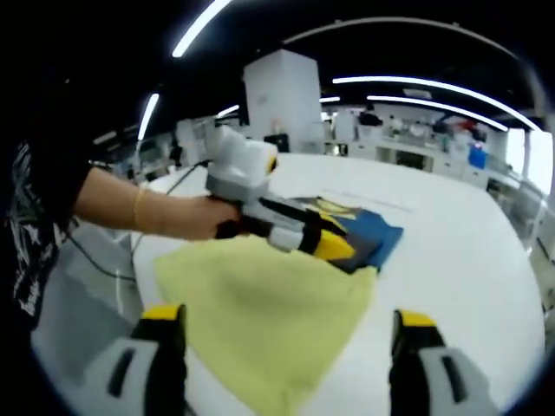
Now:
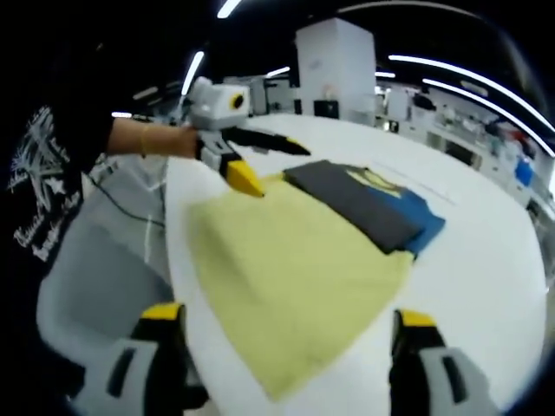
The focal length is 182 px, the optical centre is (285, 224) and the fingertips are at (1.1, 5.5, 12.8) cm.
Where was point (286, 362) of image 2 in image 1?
[275, 389]
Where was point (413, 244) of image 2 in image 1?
[373, 259]
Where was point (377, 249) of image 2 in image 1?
[340, 271]
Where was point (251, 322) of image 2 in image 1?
[234, 360]
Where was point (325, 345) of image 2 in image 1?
[309, 368]
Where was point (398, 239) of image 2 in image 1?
[359, 258]
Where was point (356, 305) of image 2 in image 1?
[330, 327]
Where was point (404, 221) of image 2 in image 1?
[362, 239]
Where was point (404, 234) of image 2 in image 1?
[364, 251]
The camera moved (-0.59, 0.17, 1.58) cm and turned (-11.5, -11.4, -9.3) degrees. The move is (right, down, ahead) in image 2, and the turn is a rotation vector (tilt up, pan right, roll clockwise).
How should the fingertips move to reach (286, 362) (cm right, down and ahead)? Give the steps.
Match in image 1: (275, 389)
Lens distortion: too large to triangulate
Estimated depth ≈ 13.7 cm
Right of the camera ≈ 0.1 cm
Down from the camera ≈ 13.2 cm
From the fingertips = (right, down, depth) - fingertips = (0.1, 13.2, 13.7) - (1.1, 5.5, 12.8) = (-1.0, 7.7, 0.9) cm
Between the fingers? no
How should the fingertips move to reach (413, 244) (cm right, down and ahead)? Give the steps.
Match in image 1: (373, 259)
Lens distortion: too large to triangulate
Estimated depth ≈ 22.3 cm
Right of the camera ≈ 19.2 cm
Down from the camera ≈ 3.1 cm
From the fingertips = (right, down, depth) - fingertips = (19.2, 3.1, 22.3) - (1.1, 5.5, 12.8) = (18.1, -2.4, 9.5) cm
Between the fingers? no
